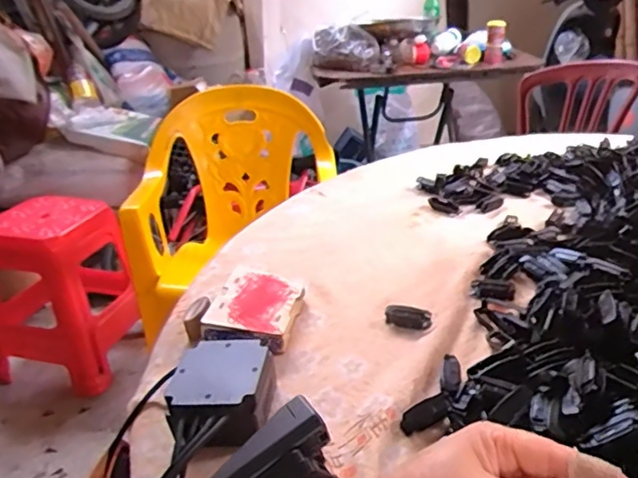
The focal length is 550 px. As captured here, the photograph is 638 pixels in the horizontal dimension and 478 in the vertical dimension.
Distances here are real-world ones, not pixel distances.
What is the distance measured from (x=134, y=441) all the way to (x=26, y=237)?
128.3 cm

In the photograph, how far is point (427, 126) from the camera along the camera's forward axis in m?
2.70

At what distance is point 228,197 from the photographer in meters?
1.77

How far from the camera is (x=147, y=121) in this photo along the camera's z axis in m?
2.37

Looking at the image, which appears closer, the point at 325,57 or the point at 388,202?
the point at 388,202

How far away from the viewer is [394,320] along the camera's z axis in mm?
589

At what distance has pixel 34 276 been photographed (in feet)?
5.99

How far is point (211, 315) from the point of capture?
560mm

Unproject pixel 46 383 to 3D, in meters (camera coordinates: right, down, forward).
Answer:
(-0.833, 0.443, 1.755)

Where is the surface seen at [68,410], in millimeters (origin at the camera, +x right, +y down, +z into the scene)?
(-736, 507, 1686)

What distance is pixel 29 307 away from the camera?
1.90 meters

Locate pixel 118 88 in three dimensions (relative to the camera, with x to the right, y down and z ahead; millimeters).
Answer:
(-889, -671, 2523)

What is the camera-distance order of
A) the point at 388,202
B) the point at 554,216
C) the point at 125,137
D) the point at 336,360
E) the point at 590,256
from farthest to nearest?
the point at 125,137, the point at 388,202, the point at 554,216, the point at 590,256, the point at 336,360

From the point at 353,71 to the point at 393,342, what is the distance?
1.73m

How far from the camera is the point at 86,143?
7.459 ft

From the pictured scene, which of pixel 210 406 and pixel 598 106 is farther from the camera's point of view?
pixel 598 106

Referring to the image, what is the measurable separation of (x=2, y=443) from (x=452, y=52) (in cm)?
206.3

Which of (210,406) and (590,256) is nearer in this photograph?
(210,406)

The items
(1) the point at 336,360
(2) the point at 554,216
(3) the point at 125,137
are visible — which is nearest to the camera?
(1) the point at 336,360

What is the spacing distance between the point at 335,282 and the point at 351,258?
59 mm

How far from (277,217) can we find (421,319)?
33.6 centimetres

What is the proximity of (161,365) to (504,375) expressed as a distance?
1.086 feet

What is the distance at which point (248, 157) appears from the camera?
68.93 inches
